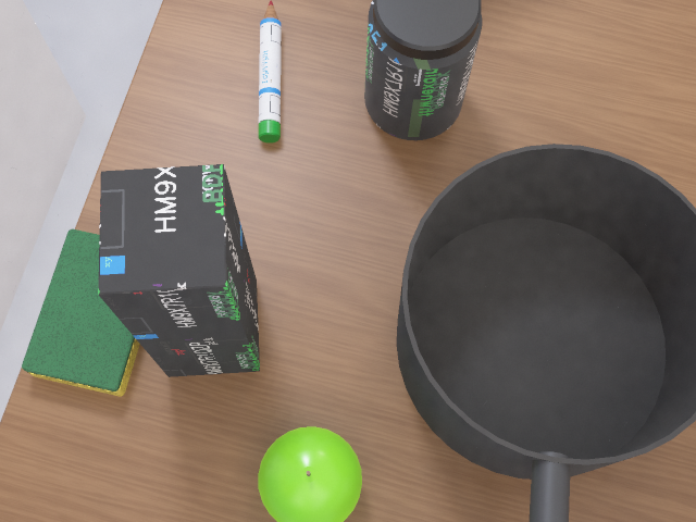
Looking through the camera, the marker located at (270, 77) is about 712mm away.
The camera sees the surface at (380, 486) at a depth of 628mm.
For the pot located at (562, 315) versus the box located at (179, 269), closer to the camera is the box.
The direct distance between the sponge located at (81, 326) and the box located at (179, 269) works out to 203mm.
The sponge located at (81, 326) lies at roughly 638mm from the camera.
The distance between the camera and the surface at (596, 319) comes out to 664mm.
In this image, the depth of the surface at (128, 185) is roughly 481mm.
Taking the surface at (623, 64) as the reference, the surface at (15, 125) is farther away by 575mm.
